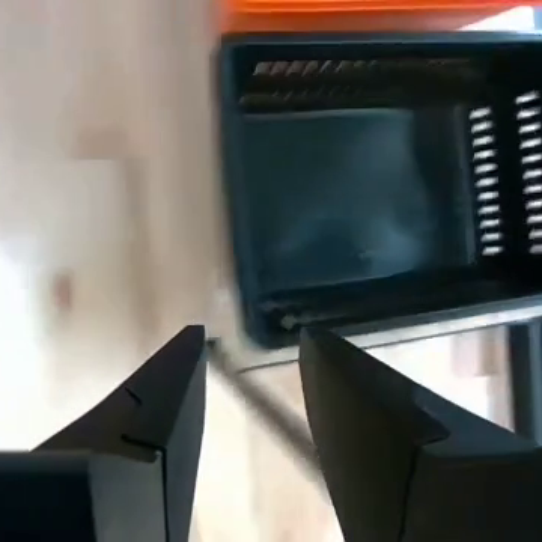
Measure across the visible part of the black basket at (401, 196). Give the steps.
True size ~ 11.3 cm
Edges: (386, 37), (414, 322)
Apparent size = sqrt((414 - 386)**2 + (322 - 37)**2) = 286 px
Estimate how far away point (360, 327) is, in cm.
19.5
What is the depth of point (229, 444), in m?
0.280
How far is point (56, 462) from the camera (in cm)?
3.5
